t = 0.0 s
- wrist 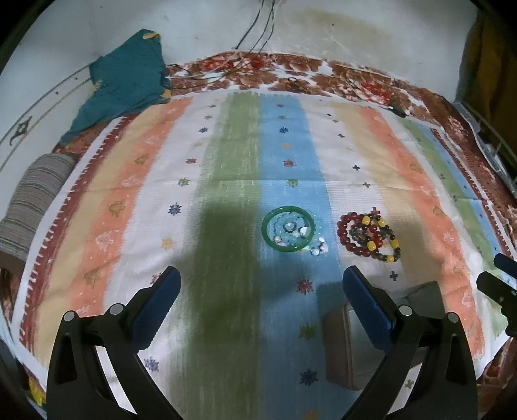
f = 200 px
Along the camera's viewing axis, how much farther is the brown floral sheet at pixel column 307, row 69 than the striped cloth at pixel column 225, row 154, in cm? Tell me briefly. Something like 28.8cm.
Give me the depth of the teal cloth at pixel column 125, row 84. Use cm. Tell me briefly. Its depth is about 49.5cm.
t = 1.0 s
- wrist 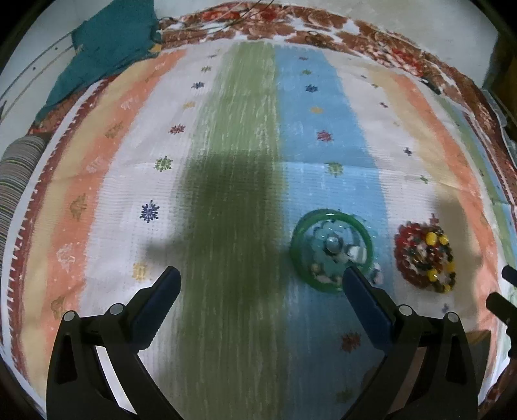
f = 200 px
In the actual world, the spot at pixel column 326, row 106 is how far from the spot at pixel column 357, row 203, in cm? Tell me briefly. Looks like 16.3cm.
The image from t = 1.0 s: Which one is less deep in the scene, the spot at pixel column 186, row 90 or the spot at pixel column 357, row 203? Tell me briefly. Looks like the spot at pixel column 357, row 203.
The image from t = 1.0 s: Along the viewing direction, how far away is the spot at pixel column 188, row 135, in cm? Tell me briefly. Its depth is about 21.7cm.
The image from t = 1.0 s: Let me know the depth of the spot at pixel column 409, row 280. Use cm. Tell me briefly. 15.7cm or so.
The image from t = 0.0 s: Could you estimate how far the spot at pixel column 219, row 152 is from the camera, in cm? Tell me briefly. That's 37.5cm.
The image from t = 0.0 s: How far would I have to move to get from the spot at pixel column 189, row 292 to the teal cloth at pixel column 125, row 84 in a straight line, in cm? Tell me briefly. Best guess: 77.1cm.
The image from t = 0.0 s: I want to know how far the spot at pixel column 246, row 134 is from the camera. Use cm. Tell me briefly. Around 41.4cm.
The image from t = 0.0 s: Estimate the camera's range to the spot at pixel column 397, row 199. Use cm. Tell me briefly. I'd estimate 31.7cm.
